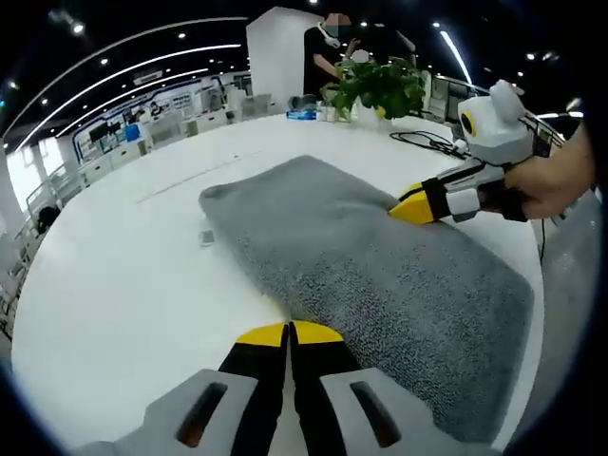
Q: As seen in the photo, which lies farther from the camera: the spot at pixel (294, 195) or the spot at pixel (197, 142)?
A: the spot at pixel (197, 142)
Q: As seen in the photo, which lies farther from the camera: the spot at pixel (305, 127) or the spot at pixel (446, 260)?
A: the spot at pixel (305, 127)
Q: As seen in the photo, which lies farther from the camera: the spot at pixel (187, 162) or the spot at pixel (295, 215)?
A: the spot at pixel (187, 162)
Q: Where along the depth axis is the spot at pixel (269, 132), counting from the camera?
A: ~23.5 inches
Q: Can you measure the spot at pixel (446, 260) to the spot at pixel (295, 215)?
A: ~5.5 inches
